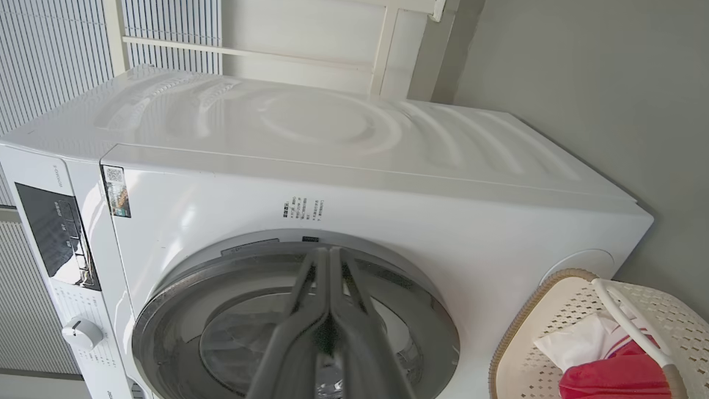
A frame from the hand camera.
point [611, 217]/point [558, 35] farther from lens - Point [558, 35]
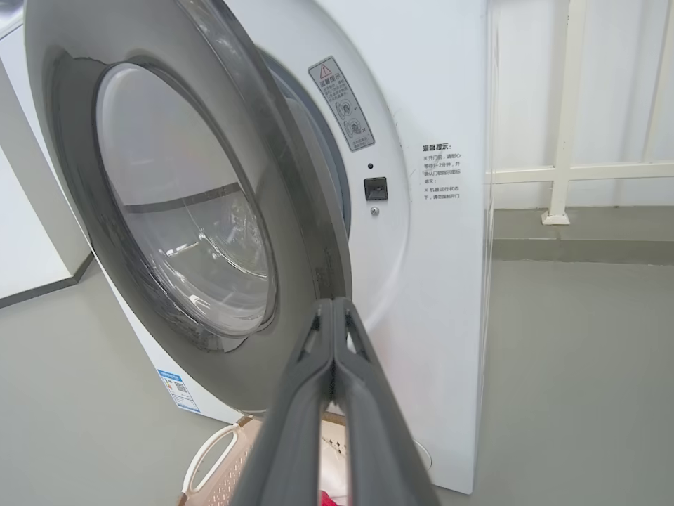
point [644, 386]/point [463, 40] farther from lens - Point [644, 386]
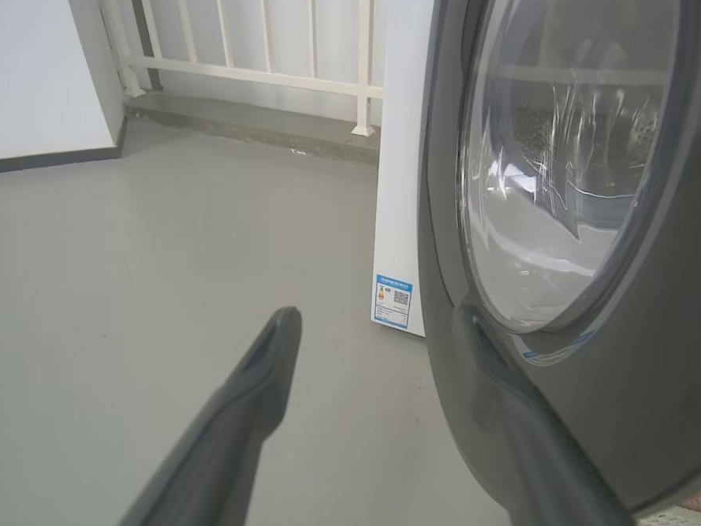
point [389, 233]/point [330, 195] farther from lens - Point [330, 195]
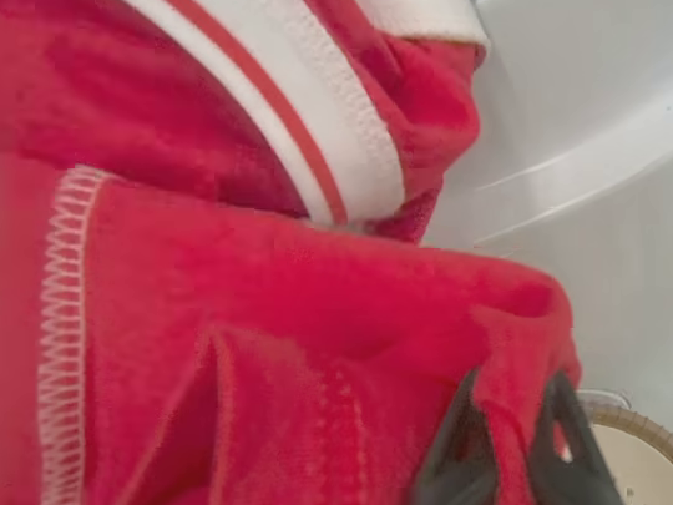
point [600, 20]/point [601, 210] farther from lens - Point [601, 210]
